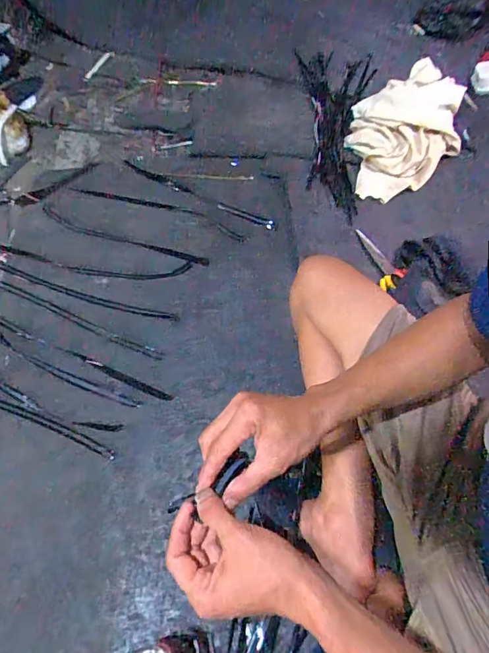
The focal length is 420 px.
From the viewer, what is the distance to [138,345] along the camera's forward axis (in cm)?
84.0

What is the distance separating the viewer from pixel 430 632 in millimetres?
408

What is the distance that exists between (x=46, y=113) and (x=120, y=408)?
0.971 metres

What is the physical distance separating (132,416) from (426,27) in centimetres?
113.3

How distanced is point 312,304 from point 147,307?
0.391 metres

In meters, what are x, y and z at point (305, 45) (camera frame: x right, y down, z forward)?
(0.129, -0.592, 0.886)

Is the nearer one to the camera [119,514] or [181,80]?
[119,514]

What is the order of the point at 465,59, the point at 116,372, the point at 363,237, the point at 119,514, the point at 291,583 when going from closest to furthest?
the point at 291,583 → the point at 119,514 → the point at 116,372 → the point at 363,237 → the point at 465,59

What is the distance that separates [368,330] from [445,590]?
12.39 inches

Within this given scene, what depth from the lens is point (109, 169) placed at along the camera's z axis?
106.8cm

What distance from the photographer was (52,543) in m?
0.684

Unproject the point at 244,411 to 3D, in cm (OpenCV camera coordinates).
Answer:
(0.0, 7.9, 39.0)

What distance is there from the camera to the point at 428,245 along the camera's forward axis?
0.873 metres

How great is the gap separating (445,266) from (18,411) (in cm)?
87.4

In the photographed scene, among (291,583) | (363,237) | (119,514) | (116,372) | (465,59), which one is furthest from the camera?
(465,59)

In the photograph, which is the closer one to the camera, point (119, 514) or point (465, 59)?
point (119, 514)

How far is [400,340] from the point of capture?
1.504 feet

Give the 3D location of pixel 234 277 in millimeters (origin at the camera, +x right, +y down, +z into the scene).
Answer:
(-20, -101, 864)

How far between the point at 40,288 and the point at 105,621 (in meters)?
0.636

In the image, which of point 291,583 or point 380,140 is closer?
point 291,583

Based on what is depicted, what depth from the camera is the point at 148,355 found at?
82.8 centimetres

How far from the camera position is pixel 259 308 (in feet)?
2.713

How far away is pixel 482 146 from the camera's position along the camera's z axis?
94.3cm
